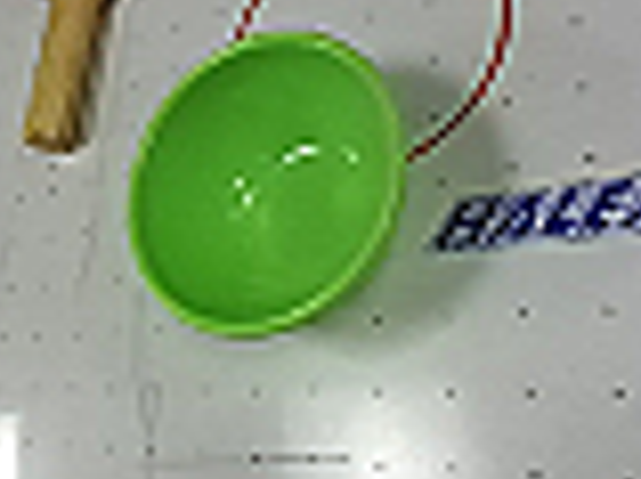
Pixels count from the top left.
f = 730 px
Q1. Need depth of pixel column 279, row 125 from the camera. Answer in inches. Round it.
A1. 12 inches

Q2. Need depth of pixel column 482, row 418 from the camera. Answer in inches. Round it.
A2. 10 inches

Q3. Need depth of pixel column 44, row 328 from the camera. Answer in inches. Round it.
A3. 14 inches

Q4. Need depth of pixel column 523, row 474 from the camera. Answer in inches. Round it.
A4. 9 inches

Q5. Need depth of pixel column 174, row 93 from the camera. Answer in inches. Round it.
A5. 11 inches

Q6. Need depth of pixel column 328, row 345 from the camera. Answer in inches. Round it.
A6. 11 inches

